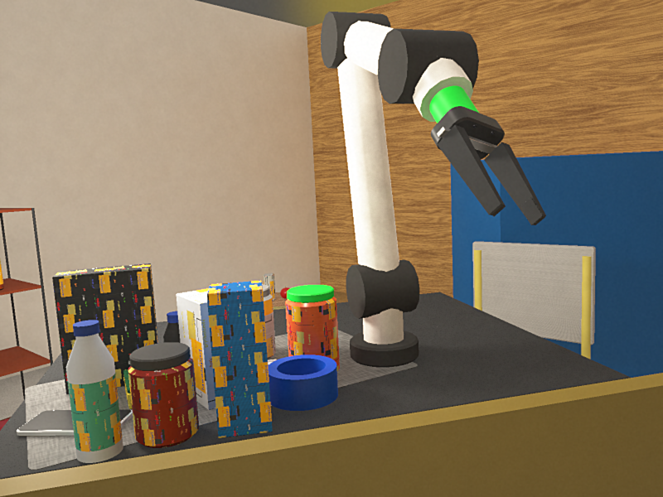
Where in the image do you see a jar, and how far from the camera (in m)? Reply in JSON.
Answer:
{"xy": [312, 321], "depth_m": 0.903}

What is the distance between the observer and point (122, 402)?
86.5 cm

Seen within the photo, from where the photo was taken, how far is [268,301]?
1.028 meters

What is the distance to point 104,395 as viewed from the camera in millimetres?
681

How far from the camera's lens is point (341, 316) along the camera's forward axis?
52.17 inches

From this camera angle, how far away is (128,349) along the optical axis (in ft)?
3.055

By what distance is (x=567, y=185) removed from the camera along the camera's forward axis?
2.033 meters

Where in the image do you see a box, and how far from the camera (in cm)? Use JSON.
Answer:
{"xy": [110, 306], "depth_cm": 91.5}

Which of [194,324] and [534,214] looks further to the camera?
[194,324]

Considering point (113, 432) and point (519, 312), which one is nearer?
point (113, 432)

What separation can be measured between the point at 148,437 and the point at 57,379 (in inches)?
15.10

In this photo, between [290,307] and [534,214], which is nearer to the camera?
[534,214]

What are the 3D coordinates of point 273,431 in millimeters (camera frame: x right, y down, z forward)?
(-79, 249, 742)

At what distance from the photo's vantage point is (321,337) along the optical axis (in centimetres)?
91.0

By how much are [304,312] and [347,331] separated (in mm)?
315

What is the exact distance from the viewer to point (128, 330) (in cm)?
92.7

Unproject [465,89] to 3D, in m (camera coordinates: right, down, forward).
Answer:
(0.175, -0.209, 0.716)

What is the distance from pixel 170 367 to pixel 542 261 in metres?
1.495

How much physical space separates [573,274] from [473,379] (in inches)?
42.77

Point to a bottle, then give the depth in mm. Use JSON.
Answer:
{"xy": [94, 396], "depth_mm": 673}
